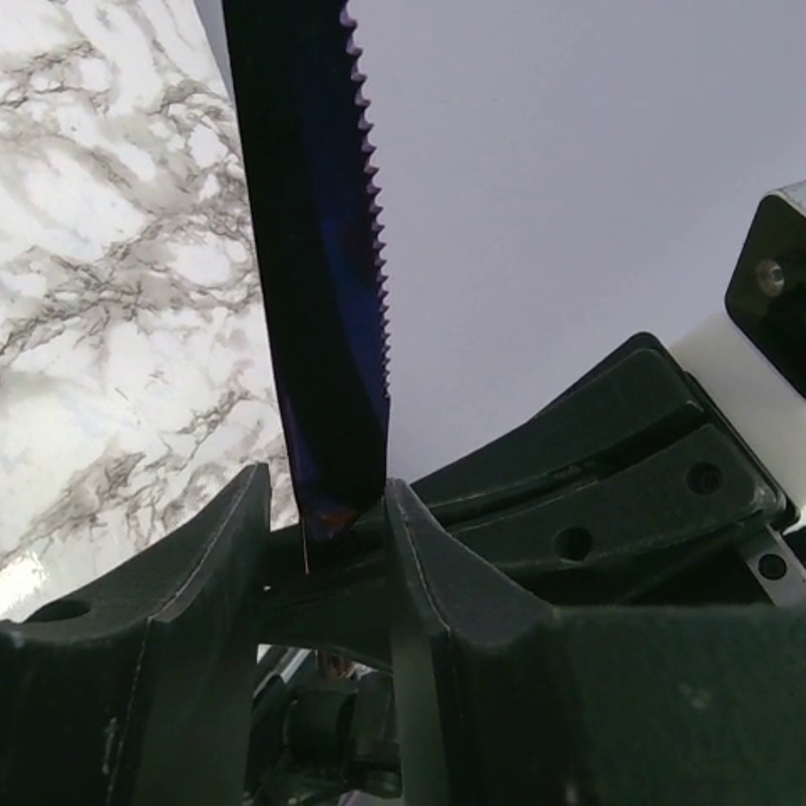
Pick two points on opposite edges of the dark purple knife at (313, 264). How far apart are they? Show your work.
Physical span ~ 1.7 cm
Edge pixels: (258, 273), (378, 255)
Span in pixels = sqrt((378 - 258)**2 + (273 - 255)**2) = 121 px
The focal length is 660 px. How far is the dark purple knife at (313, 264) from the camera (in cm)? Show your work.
Depth = focal length * physical span / span in pixels = 660 * 1.7 / 121 = 9.3 cm
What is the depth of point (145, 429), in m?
0.504
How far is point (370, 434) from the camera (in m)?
0.125
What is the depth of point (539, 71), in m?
0.582
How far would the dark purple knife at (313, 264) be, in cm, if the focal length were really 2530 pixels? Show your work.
Depth = focal length * physical span / span in pixels = 2530 * 1.7 / 121 = 35.5 cm
